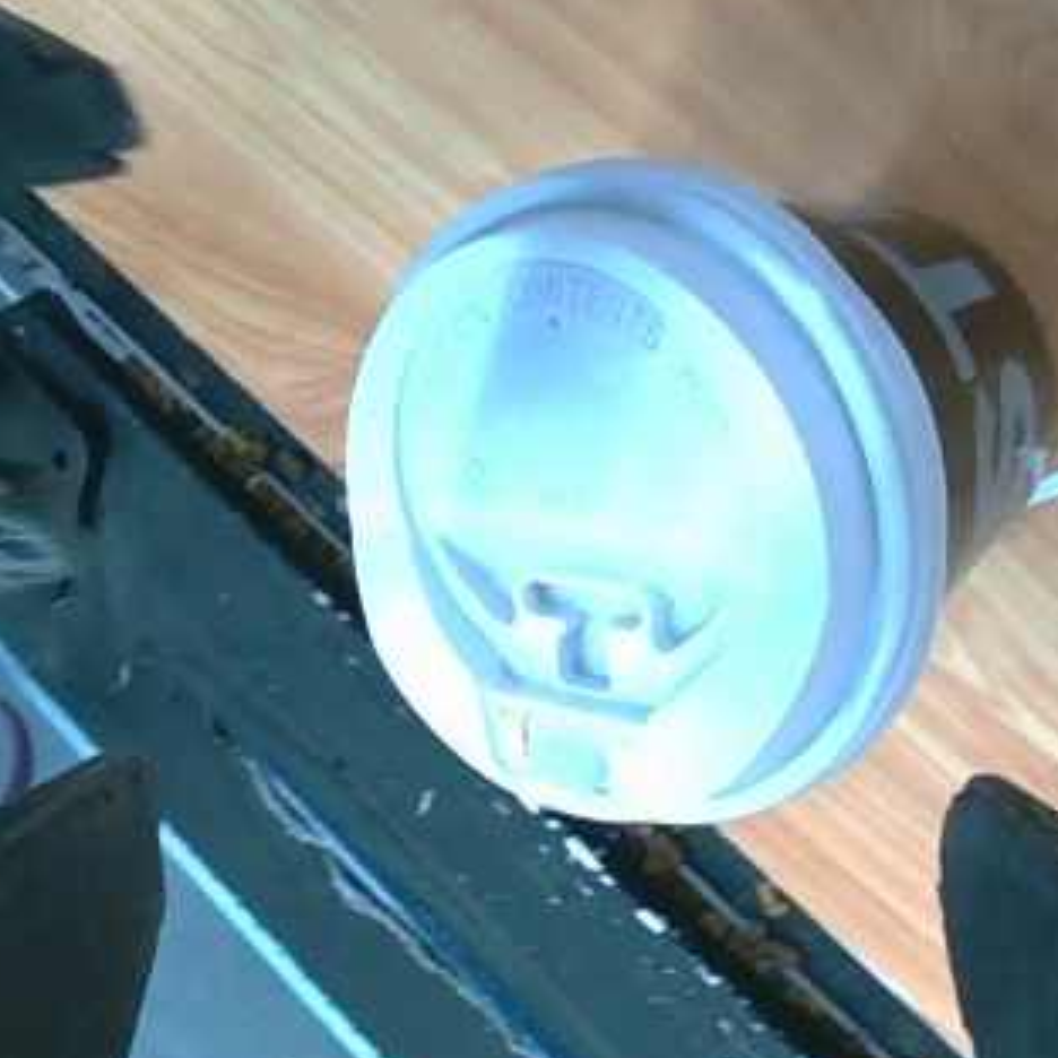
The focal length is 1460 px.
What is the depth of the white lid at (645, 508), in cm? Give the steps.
Actual span ≈ 8.3 cm
Edges: (645, 164), (645, 818)
Span in the image = 818 - 164 = 654 px
Depth = focal length * actual span / span in the image = 1460 * 8.3 / 654 = 18.5 cm
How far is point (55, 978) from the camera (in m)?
0.121
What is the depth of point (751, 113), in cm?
26.8
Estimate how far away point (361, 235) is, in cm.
33.4
